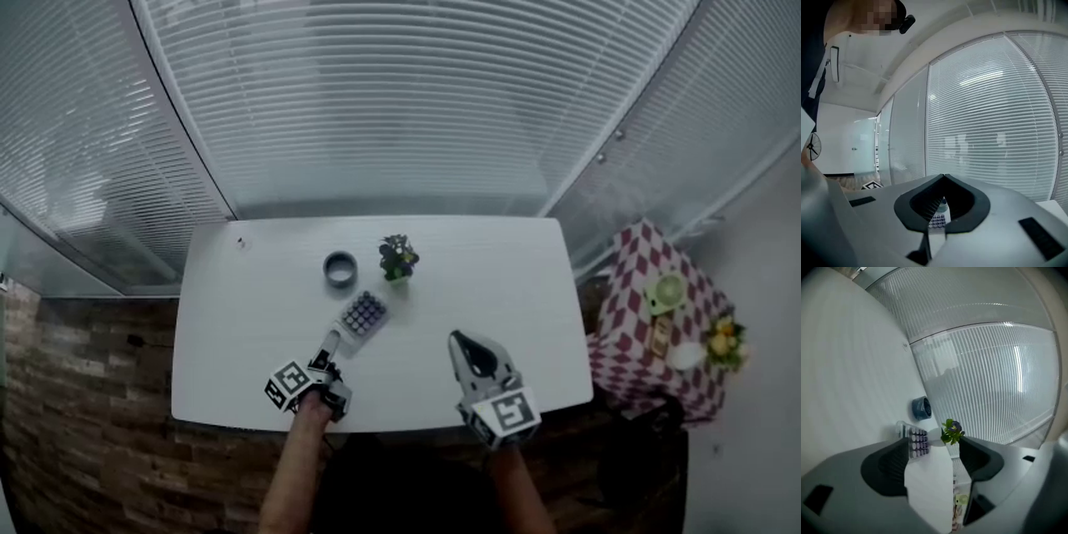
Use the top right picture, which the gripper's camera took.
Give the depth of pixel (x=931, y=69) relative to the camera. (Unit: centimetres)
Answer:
83.1 centimetres
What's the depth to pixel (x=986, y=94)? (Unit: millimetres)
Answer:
431 millimetres
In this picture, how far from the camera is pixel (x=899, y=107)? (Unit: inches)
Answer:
49.3 inches
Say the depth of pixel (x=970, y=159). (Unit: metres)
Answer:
0.485 metres
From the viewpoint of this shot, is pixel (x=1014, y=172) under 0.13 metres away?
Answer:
No
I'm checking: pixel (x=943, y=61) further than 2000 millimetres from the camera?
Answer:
No
